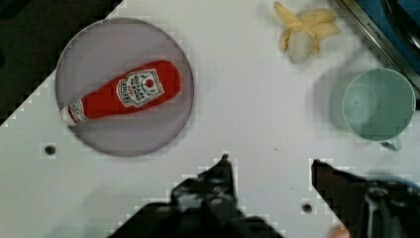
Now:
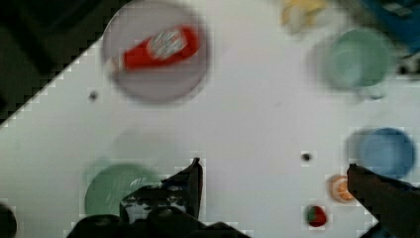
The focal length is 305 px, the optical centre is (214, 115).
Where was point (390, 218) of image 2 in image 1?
on the gripper
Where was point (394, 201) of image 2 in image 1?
on the gripper
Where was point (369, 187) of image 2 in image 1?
on the gripper
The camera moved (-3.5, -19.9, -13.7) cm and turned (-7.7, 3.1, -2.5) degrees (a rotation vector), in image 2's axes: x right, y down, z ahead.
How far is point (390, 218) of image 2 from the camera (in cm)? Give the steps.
Match in image 1: it moves with the camera, so can't triangulate
Estimated depth ≈ 13.2 cm
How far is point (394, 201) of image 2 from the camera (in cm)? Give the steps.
Match in image 1: it moves with the camera, so can't triangulate
Estimated depth ≈ 12.9 cm
